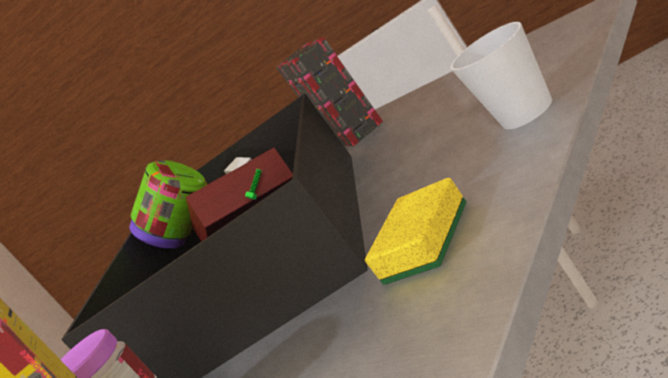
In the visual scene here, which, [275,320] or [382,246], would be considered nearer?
[382,246]

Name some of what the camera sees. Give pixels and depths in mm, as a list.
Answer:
- box (232, 193): 928 mm
- sponge (417, 232): 640 mm

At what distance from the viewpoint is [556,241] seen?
1.939 feet

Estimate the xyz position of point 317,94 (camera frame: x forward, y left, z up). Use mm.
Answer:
(1109, 25, 146)

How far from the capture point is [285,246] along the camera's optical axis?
2.332 feet

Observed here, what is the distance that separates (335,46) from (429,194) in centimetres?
262.7

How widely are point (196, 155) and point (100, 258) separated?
92.8 centimetres

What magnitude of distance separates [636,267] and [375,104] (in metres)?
0.848

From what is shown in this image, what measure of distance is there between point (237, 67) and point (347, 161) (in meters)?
2.442

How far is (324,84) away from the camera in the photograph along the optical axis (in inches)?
43.75

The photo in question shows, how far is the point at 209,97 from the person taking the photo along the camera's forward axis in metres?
3.466

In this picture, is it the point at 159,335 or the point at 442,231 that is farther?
the point at 159,335

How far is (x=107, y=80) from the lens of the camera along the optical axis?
3523mm

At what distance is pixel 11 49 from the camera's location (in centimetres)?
353.9

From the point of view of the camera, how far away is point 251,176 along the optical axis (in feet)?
3.081

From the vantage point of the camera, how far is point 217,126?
138.97 inches

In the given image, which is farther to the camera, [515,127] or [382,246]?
[515,127]

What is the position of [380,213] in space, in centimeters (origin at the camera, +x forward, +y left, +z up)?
(82.9, -5.4, -2.8)
